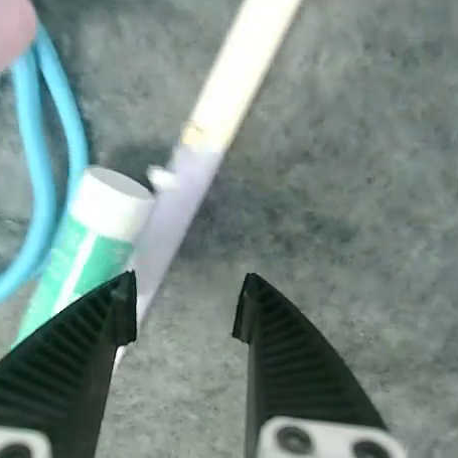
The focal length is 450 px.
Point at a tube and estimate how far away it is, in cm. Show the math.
Location: (78, 253)
Endpoints: (51, 252), (111, 277)
Apparent size = √((111 − 51)² + (277 − 252)²) = 65 px
Physical size ≈ 1.9 cm
Depth = focal length × physical size ÷ apparent size = 450 × 1.9 ÷ 65 = 13.2 cm
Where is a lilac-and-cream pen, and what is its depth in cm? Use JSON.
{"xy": [178, 201], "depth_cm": 13.4}
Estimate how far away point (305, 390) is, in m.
0.09
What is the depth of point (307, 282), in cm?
14.0
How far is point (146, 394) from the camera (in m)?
0.15
